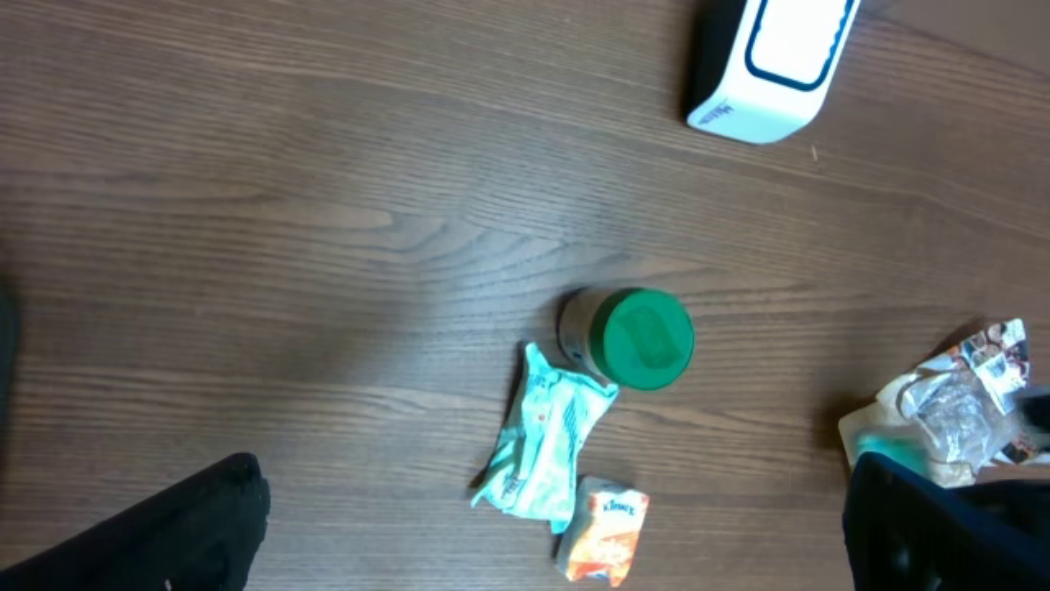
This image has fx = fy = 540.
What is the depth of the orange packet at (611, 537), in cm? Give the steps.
Real size ≈ 5.2 cm
Endpoints: (572, 525), (636, 545)
Size in the image = sqrt((636 - 572)^2 + (545 - 525)^2) = 67 px
Depth = focal length * real size / size in the image = 540 * 5.2 / 67 = 41.9 cm
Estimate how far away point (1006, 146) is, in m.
0.540
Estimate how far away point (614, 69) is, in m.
0.418
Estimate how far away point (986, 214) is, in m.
0.536
